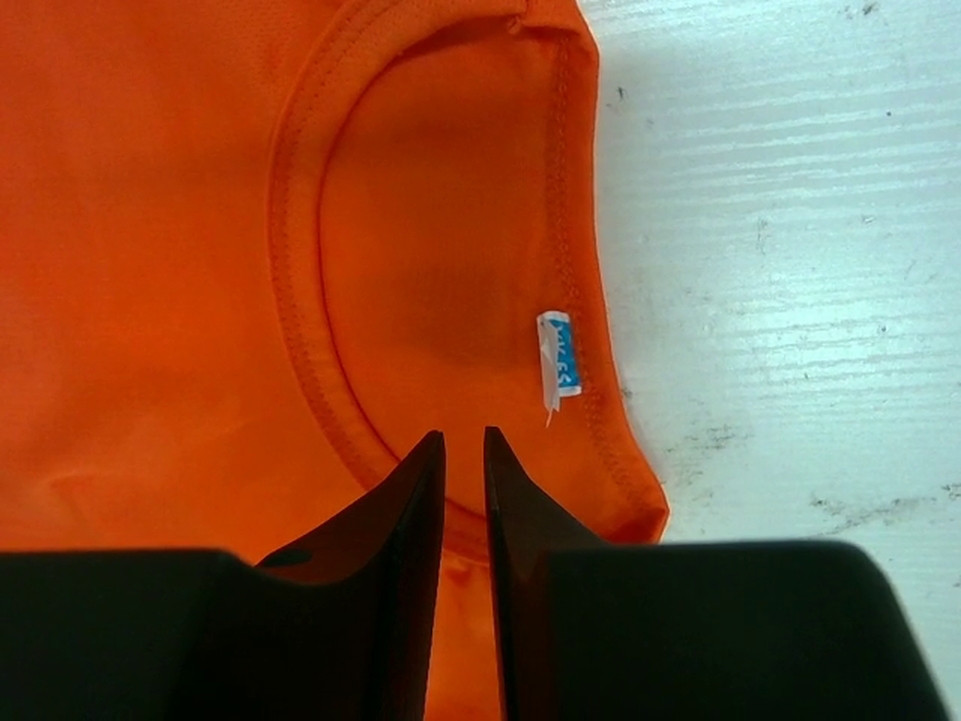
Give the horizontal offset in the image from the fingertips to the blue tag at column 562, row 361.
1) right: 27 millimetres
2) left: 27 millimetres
1) right: 27 millimetres
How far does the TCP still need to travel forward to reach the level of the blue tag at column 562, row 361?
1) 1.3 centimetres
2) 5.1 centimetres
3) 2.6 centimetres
3) 2.6 centimetres
